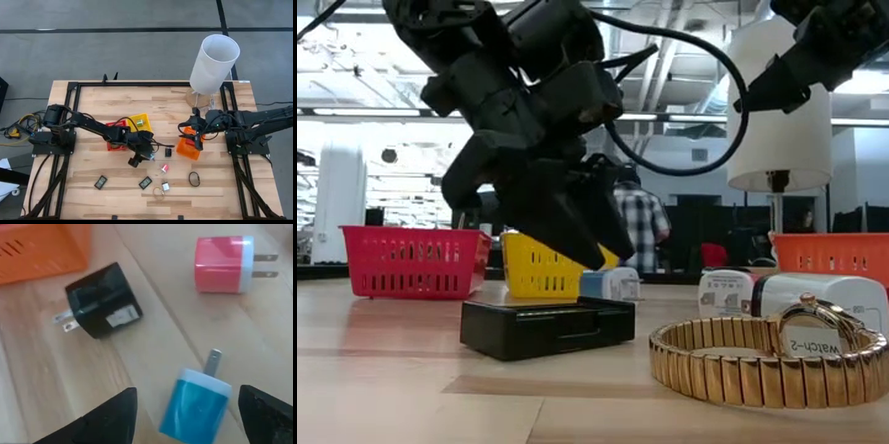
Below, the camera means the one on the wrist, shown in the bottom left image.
**Is the blue charger located at [195, 407] less than 2 cm away from the gripper tips or not?**
Yes.

